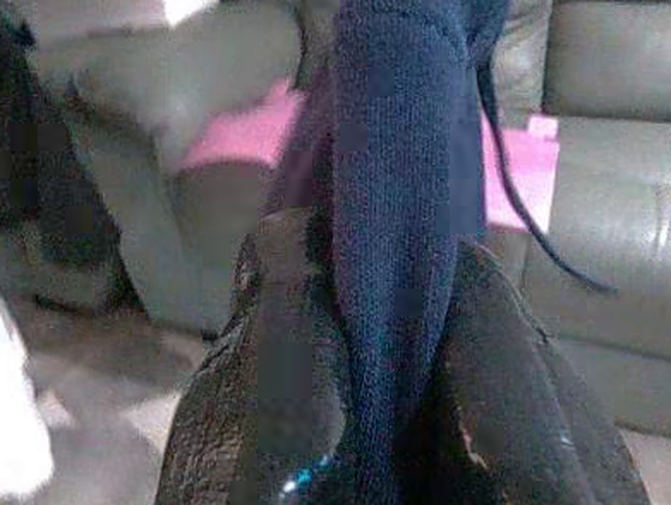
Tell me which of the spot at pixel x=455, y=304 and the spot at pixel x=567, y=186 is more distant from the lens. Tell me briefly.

Farther: the spot at pixel x=567, y=186

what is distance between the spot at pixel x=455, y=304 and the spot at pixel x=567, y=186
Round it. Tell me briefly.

It comes to 101 cm.

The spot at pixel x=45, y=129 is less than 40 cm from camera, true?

no

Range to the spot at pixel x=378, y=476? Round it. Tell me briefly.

I'd say 6 cm.

